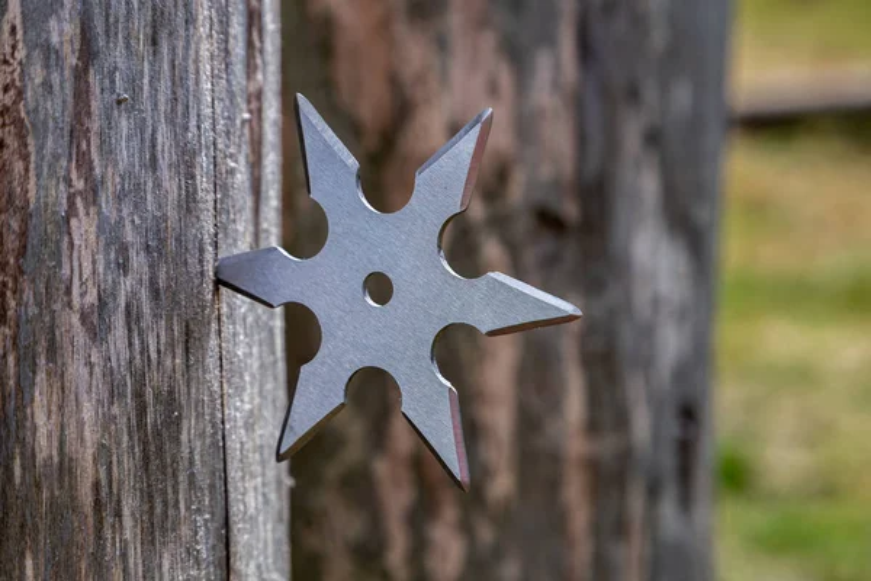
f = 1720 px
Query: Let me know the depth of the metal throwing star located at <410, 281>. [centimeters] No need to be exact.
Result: 40 cm
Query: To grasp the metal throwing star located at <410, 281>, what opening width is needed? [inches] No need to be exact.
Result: 4 in
